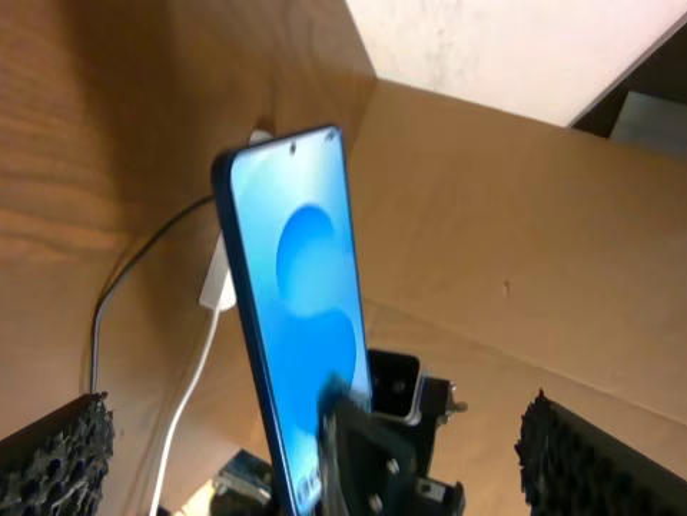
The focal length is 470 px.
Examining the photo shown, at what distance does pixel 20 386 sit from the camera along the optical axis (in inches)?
12.22

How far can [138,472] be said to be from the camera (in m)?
0.54

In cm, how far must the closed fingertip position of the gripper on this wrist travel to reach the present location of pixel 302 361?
9.9

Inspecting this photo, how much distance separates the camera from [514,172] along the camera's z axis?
0.85 meters

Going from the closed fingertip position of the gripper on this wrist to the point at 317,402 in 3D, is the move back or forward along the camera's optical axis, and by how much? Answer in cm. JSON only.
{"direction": "forward", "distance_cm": 10.8}

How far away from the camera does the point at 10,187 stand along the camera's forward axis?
250 mm

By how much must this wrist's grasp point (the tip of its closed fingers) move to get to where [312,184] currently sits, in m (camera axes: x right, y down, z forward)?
(-0.007, -0.064, 0.097)

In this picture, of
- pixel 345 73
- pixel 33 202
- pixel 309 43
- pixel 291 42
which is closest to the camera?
pixel 33 202

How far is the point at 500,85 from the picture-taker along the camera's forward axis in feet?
2.46

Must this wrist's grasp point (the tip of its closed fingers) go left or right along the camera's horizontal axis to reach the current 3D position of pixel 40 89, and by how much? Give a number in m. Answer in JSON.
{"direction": "left", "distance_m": 0.162}

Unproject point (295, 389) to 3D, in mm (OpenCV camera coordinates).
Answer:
(-20, 53, 189)

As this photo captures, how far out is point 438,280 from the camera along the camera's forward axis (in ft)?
2.89

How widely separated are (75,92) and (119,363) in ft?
0.82

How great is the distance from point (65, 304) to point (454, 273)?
0.68 metres

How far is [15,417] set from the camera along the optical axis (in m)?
0.32

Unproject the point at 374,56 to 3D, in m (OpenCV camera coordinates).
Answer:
(0.053, -0.352, 0.816)

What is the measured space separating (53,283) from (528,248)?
0.76 metres

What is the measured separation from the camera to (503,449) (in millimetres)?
852

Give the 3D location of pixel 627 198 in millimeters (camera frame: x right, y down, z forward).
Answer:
(481, -101, 806)

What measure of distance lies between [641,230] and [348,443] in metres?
0.78

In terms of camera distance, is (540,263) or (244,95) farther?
(540,263)

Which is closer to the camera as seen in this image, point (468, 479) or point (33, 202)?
point (33, 202)

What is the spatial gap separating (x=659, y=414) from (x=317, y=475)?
814mm

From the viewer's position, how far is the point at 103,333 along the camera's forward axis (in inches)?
14.94

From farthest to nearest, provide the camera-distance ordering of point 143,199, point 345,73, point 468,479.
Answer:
point 468,479 > point 345,73 > point 143,199

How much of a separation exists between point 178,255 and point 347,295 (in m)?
0.28

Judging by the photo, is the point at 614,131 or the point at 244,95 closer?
the point at 244,95
